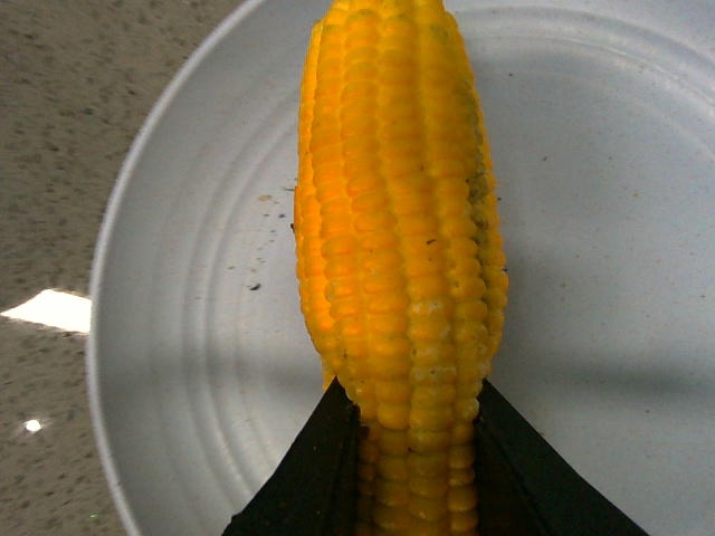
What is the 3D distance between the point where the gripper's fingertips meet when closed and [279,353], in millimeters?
51

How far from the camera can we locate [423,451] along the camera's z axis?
0.08 m

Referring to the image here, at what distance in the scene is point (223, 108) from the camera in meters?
0.13

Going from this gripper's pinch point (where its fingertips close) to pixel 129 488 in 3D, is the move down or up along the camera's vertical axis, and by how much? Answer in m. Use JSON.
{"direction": "down", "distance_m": 0.037}

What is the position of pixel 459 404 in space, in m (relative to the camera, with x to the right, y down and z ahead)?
(0.018, 0.023, 0.077)

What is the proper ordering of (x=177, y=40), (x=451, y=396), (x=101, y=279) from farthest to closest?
(x=177, y=40)
(x=101, y=279)
(x=451, y=396)

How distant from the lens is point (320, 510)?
6.2cm

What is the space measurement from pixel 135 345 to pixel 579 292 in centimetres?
13.1

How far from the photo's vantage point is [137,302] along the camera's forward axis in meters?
0.13

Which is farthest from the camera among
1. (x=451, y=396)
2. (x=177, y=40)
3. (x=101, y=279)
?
(x=177, y=40)

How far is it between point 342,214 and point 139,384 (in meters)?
0.09

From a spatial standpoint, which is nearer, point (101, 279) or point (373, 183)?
point (373, 183)

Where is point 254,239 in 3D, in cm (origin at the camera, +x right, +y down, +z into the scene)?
(-3.2, -1.1, 13.9)

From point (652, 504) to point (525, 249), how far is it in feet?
0.27

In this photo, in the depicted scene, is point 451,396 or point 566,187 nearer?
point 451,396

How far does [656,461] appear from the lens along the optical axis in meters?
0.13

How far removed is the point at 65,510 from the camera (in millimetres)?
150

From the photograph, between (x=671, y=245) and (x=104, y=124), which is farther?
(x=104, y=124)

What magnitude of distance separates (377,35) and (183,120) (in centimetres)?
6.6

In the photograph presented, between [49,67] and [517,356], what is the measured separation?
0.619ft

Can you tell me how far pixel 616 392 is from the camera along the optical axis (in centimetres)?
12.9

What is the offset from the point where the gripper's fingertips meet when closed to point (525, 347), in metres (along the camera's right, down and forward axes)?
(0.043, 0.000, 0.033)

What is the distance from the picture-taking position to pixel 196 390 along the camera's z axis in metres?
0.14

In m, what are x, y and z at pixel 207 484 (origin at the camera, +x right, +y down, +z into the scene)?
(-0.045, 0.063, 0.133)

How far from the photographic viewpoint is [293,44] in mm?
124

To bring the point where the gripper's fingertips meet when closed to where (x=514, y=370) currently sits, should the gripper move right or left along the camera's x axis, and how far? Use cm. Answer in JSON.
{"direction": "right", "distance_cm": 3.9}

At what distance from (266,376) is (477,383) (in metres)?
0.08
